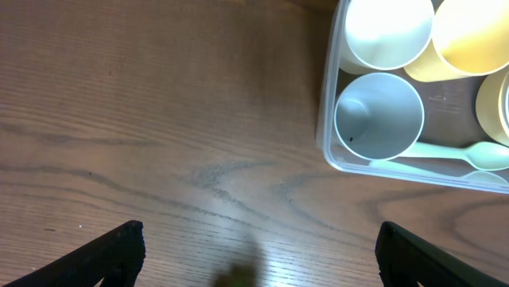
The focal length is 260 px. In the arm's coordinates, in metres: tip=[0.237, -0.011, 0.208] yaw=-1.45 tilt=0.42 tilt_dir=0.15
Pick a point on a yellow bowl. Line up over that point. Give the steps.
Yellow bowl: pixel (491, 108)
Where the gripper would land: (257, 164)
Error right in the picture ~ 0.245 m
Error up in the picture ~ 0.067 m
Picture right, in the arm's axes = (cos(yaw), sin(yaw)) = (cos(-1.45), sin(-1.45)) = (0.121, -0.993)
Picture up, in the arm's axes = (-sin(yaw), cos(yaw)) = (0.993, 0.121)
Move = error right * picture right + error up * picture up = 0.245 * (0.121, -0.993) + 0.067 * (0.993, 0.121) = (0.096, -0.235) m
Goal = tip + move = (0.237, -0.011) + (0.096, -0.235) = (0.333, -0.246) m
Length of the move = sqrt(0.096**2 + (-0.235)**2) = 0.254 m
Already lined up (within 0.02 m)? 0.254 >= 0.02, so no
